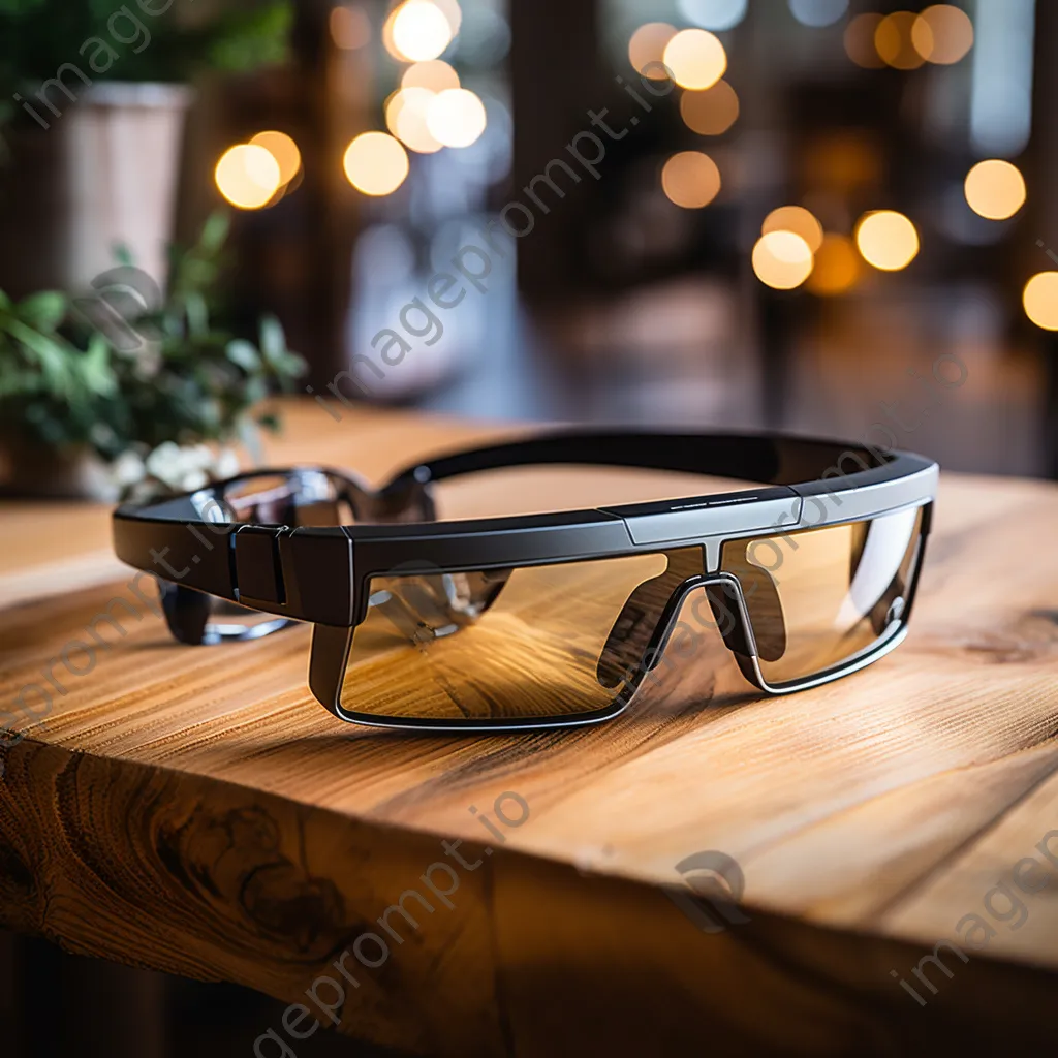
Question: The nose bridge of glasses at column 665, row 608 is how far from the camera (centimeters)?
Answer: About 34.7 cm.

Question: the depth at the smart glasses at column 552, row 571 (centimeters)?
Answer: About 32.8 cm.

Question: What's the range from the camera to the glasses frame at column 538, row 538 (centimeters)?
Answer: About 32.7 cm.

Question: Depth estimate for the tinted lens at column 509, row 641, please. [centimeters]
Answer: About 35.5 cm.

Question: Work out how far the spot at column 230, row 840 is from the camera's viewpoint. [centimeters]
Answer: About 31.3 cm.

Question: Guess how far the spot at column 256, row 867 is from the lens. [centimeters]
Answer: About 31.1 cm.

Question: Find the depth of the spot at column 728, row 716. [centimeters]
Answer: About 35.2 cm.

